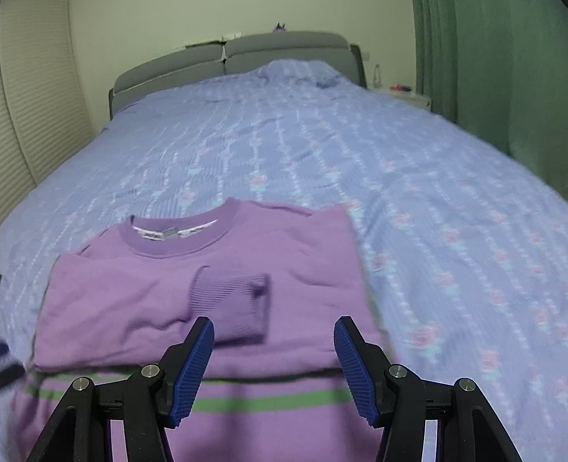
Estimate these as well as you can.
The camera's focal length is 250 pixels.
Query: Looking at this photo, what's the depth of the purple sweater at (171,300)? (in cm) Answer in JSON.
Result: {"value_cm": 17.6}
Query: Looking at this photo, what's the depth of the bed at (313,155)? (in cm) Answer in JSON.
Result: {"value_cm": 40.2}
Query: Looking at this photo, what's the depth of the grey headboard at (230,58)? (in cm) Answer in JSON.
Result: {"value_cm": 143.6}
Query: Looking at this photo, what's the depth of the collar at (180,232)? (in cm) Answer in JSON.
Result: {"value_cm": 27.5}
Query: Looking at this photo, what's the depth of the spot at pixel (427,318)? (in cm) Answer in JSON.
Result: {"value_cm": 17.5}
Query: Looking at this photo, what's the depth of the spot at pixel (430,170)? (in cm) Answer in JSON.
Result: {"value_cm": 35.0}
